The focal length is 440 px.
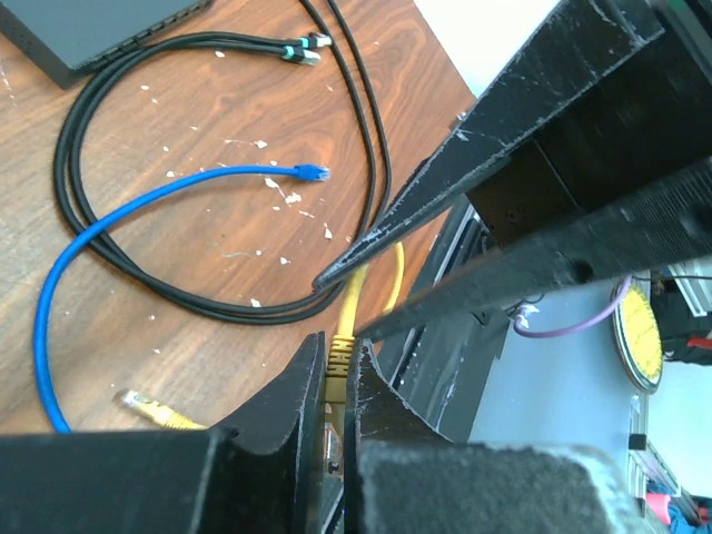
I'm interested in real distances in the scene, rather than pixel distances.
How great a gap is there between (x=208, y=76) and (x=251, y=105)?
0.134 feet

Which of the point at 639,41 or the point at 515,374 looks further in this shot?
the point at 515,374

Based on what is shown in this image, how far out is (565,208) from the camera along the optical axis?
0.476 ft

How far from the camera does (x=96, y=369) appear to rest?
0.839 ft

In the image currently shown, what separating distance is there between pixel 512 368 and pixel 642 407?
0.469m

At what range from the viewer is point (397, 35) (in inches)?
22.35

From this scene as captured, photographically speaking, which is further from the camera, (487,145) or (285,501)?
(487,145)

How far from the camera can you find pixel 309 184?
0.403m

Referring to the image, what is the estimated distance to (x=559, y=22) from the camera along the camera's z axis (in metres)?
0.104

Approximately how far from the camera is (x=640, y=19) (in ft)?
0.316

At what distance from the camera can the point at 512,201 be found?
165 mm

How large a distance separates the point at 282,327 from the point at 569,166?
0.261 metres

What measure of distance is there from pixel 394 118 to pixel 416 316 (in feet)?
1.384

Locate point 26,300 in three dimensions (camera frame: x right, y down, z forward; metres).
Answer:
(-0.189, 0.017, 0.240)

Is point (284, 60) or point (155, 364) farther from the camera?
point (284, 60)

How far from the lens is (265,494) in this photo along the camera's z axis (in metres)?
0.049

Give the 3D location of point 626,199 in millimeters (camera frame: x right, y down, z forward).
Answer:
(68, -18, 111)

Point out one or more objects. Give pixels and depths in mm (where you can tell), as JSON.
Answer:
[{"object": "flat black switch box", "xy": [95, 28], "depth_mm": 277}, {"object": "yellow plug", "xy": [337, 358], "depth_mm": 117}, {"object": "blue cable", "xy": [165, 190]}]
